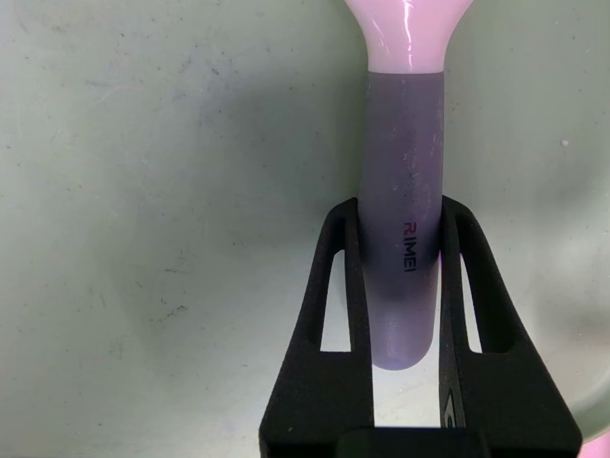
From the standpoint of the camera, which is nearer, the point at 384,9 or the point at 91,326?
the point at 384,9

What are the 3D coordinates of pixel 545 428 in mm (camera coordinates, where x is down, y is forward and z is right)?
(39, 81, 47)

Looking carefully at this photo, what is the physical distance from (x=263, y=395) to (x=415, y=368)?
4.8 centimetres

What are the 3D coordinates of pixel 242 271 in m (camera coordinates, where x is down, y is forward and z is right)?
(0.011, 0.113, -0.015)

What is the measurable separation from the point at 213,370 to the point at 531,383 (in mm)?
85

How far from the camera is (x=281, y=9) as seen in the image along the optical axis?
0.085m

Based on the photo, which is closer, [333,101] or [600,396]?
[333,101]

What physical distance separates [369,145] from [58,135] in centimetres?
6.7

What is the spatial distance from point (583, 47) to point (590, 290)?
2.84 inches

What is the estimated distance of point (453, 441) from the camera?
0.075 meters

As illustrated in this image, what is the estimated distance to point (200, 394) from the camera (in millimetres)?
134

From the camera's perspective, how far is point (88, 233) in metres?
0.106

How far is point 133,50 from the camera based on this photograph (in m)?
0.088

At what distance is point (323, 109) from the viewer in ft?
0.314

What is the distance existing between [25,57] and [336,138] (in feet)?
0.202

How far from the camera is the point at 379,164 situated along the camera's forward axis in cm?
11.5

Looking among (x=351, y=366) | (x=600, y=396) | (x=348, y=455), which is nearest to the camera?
(x=348, y=455)

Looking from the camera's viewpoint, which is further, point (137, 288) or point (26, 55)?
point (137, 288)

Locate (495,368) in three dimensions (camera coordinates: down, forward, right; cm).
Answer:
(3.1, 9.3, 4.3)

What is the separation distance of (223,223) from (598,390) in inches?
5.68

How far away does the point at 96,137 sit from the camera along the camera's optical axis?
0.315 ft

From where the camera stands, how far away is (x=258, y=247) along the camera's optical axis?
0.110 meters

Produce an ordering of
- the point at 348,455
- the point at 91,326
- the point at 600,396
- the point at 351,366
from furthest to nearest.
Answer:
the point at 600,396, the point at 91,326, the point at 351,366, the point at 348,455
